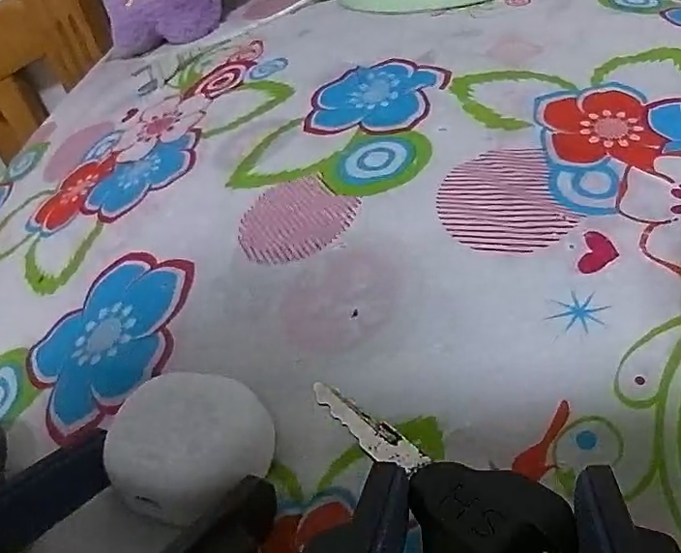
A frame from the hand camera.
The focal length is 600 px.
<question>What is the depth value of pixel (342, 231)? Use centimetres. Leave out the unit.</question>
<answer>23.0</answer>
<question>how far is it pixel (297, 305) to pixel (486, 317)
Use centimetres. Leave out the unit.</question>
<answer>6.7</answer>
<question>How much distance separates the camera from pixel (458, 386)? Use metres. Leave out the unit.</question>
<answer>0.166</answer>
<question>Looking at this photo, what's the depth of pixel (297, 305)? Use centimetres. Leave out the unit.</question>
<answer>21.0</answer>
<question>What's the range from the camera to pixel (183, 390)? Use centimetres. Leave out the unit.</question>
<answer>17.1</answer>
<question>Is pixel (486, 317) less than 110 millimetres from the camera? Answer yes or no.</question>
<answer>no</answer>
